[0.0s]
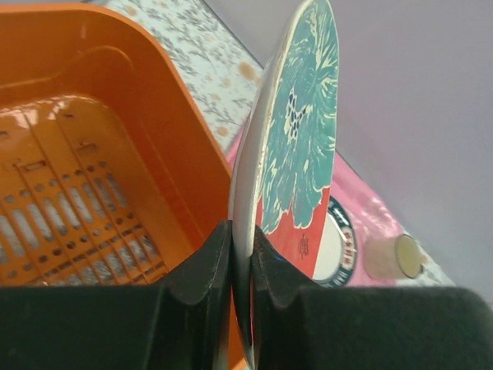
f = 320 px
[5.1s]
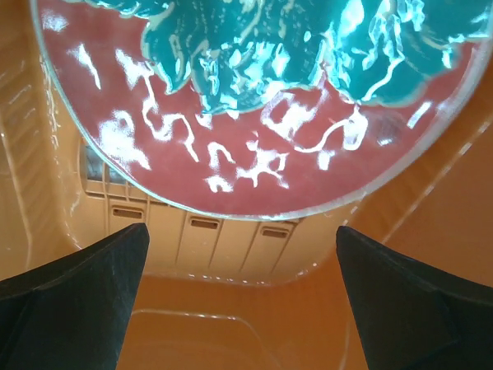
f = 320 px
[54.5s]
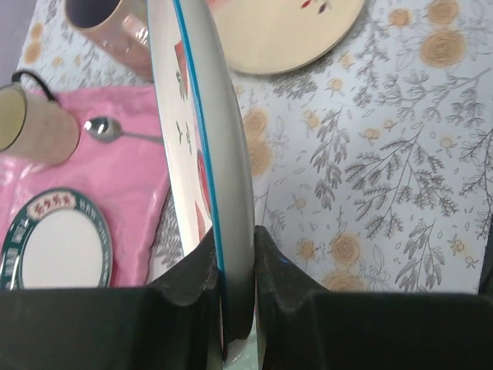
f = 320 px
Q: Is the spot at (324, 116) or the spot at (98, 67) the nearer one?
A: The spot at (324, 116), by the look of it.
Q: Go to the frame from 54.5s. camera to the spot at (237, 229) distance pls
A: The depth is 92 millimeters.
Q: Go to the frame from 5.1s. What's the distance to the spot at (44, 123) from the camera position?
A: That's 205 millimeters.
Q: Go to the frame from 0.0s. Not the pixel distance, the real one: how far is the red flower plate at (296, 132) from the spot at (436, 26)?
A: Around 458 millimeters.
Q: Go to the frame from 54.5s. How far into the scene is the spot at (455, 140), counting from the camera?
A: The camera is 302 millimeters from the spot at (455, 140).
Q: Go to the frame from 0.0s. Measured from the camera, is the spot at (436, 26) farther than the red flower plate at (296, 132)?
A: yes
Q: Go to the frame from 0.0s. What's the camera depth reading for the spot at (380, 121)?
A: The spot at (380, 121) sits about 671 millimeters away.
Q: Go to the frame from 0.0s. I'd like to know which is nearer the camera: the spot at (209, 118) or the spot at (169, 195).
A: The spot at (169, 195) sits closer.
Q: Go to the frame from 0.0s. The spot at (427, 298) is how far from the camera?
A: About 33 millimeters.
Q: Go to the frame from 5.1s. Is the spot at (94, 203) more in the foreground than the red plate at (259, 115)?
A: no
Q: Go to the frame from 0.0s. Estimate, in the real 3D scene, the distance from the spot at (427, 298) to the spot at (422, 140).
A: Just about 719 millimeters.
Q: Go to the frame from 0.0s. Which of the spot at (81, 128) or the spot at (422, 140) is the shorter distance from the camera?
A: The spot at (81, 128), I think.
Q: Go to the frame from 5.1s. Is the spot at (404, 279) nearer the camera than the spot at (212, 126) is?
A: yes
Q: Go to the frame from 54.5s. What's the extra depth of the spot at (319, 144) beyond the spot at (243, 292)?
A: 251 millimeters.
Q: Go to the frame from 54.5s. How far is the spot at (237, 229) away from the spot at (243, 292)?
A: About 19 millimeters.
